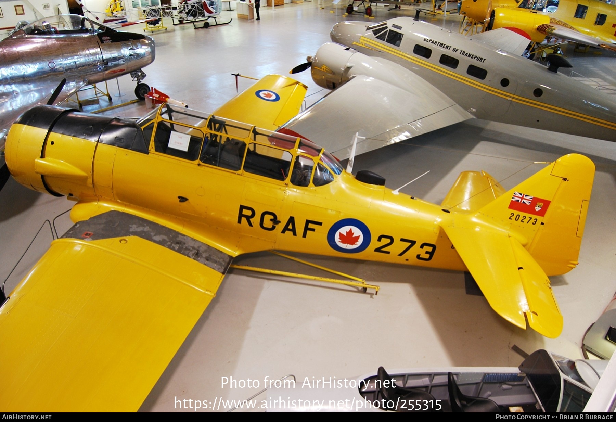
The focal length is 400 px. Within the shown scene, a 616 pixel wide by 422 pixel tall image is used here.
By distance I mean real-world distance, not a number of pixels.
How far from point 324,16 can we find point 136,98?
1346cm

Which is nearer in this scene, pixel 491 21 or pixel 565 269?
pixel 565 269

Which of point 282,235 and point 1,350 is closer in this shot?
point 1,350

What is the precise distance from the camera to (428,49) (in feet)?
27.9

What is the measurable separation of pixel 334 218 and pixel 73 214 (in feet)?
10.00

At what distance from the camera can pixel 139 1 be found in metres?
17.7

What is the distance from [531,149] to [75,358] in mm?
8672

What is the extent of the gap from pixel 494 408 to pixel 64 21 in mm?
10593

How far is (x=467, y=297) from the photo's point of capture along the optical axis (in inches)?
194

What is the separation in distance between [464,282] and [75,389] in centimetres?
432

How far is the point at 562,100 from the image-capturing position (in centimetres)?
764

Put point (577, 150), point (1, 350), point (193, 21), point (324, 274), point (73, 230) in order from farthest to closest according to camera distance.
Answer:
point (193, 21), point (577, 150), point (324, 274), point (73, 230), point (1, 350)

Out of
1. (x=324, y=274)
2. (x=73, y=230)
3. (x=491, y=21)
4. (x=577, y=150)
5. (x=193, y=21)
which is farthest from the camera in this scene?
(x=193, y=21)

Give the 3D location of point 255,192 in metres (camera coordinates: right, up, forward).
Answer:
(-0.59, 0.21, 4.49)

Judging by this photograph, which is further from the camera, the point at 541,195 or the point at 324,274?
the point at 324,274

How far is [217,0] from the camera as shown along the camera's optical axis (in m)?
18.1

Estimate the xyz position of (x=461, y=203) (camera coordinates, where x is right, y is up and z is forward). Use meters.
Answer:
(1.90, 0.10, 4.96)

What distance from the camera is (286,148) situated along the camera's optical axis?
14.9 ft

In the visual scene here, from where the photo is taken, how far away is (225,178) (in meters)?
4.50

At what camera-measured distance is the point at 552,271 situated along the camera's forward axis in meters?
4.61

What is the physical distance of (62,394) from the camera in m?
2.98

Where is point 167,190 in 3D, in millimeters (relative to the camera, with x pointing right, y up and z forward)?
(-1578, 227, 4504)

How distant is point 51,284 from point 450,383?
3591mm
